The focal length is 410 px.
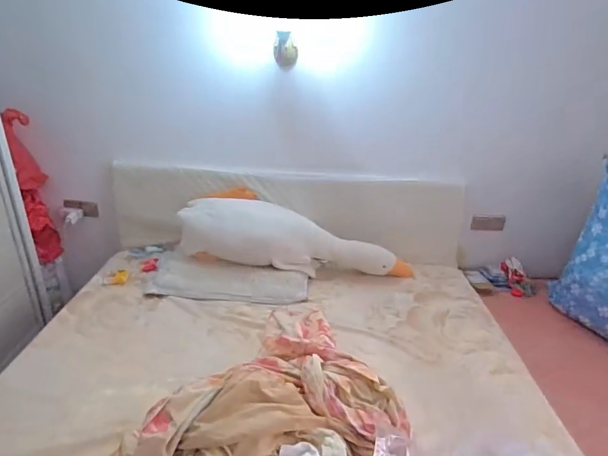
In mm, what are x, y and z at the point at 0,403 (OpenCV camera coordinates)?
(-873, 504, 1164)

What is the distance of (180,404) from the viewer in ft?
3.422

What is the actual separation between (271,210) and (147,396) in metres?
0.911

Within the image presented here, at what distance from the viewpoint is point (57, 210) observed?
2.238m

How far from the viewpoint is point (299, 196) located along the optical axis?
2.275m

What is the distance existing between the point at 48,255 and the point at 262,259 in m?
1.245

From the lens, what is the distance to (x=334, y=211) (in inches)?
91.53

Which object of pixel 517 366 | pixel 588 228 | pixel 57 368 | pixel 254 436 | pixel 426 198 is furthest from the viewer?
pixel 426 198

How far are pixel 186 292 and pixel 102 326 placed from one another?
0.331 metres

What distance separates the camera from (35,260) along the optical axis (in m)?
2.044

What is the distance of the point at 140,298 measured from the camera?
173.7 centimetres

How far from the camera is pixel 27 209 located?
1979mm

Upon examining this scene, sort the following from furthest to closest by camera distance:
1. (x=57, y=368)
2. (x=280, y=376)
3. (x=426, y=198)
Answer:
(x=426, y=198), (x=57, y=368), (x=280, y=376)

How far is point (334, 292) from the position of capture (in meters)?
1.920

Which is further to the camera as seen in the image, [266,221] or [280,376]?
[266,221]

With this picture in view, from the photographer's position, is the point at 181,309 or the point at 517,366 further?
the point at 181,309

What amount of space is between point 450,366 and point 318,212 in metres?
1.125

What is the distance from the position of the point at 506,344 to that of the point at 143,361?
1369 mm

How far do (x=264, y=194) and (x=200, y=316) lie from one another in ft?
2.297

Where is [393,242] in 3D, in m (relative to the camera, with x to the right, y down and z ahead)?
(0.518, 0.081, 2.340)

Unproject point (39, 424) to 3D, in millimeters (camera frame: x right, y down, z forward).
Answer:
(-758, 562, 1160)

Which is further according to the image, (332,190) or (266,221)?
(332,190)

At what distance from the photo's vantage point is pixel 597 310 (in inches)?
72.12
